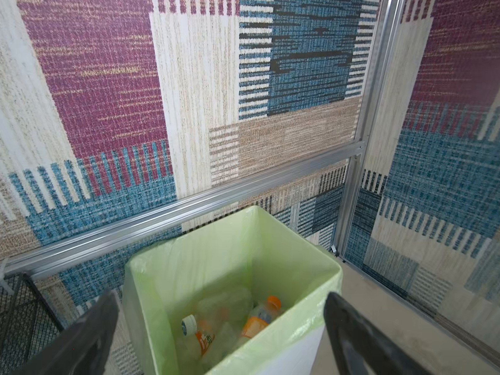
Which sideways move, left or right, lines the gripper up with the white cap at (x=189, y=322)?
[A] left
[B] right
A
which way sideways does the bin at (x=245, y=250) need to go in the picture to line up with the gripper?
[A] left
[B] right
A
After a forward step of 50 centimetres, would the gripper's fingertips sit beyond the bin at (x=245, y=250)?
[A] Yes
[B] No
A
